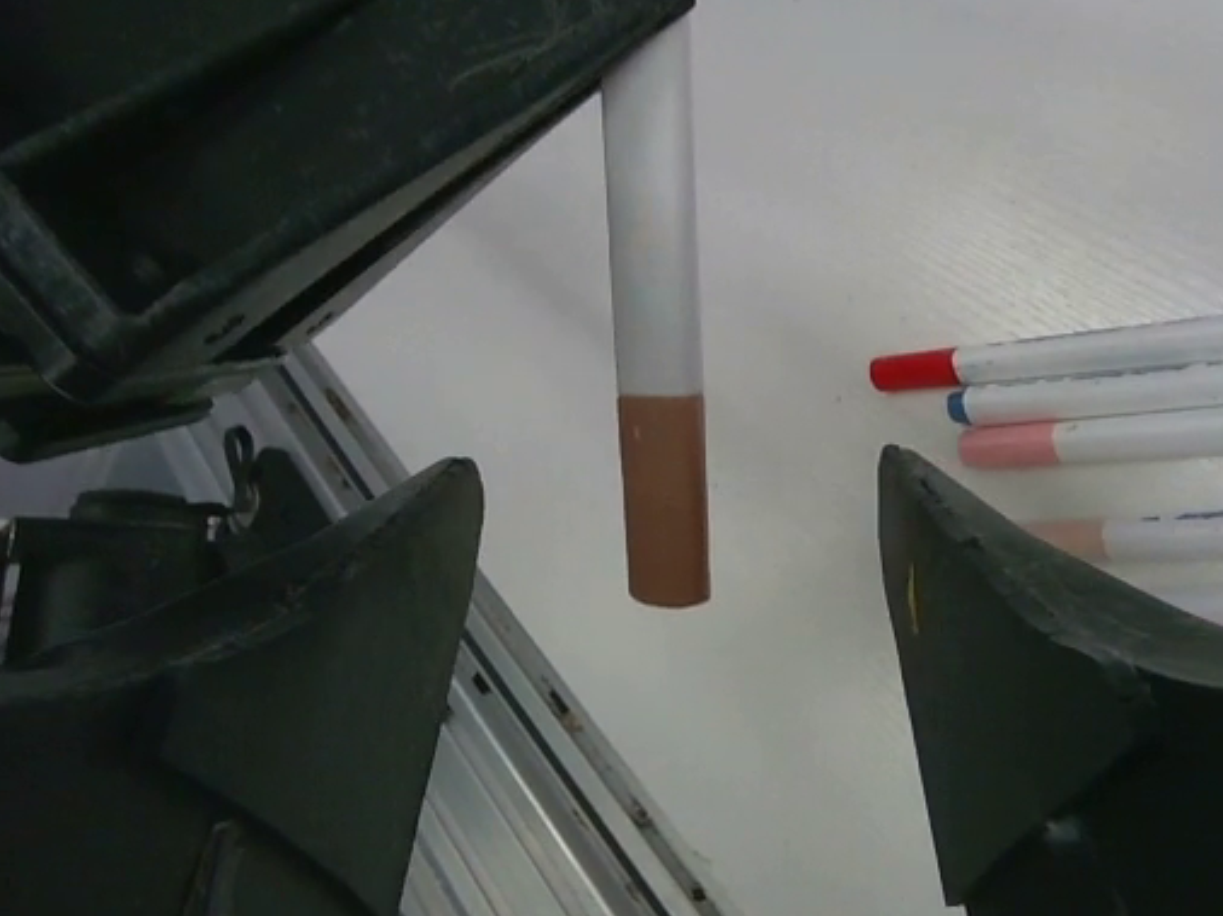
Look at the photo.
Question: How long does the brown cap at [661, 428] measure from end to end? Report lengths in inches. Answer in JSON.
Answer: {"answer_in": 1.2}

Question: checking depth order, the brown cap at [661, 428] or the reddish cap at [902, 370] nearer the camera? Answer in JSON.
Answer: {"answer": "brown cap"}

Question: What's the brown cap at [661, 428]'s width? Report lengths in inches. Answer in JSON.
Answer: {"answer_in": 0.5}

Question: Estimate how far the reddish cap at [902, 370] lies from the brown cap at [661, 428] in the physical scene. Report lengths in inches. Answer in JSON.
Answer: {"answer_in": 8.0}

